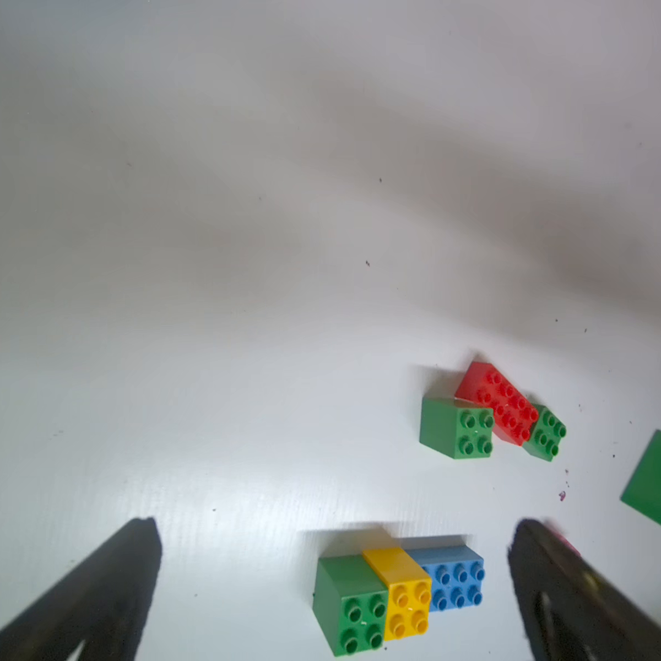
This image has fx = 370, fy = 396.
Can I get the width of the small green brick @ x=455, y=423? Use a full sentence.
The estimated width of the small green brick @ x=455, y=423 is 1.8 in.
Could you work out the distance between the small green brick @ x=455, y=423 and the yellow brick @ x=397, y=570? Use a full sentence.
The estimated distance from the yellow brick @ x=397, y=570 to the small green brick @ x=455, y=423 is 3.7 in.
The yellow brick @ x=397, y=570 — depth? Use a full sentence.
The range from the camera to the yellow brick @ x=397, y=570 is 9.1 in.
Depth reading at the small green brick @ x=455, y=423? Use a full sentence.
The distance from the camera to the small green brick @ x=455, y=423 is 9.4 in.
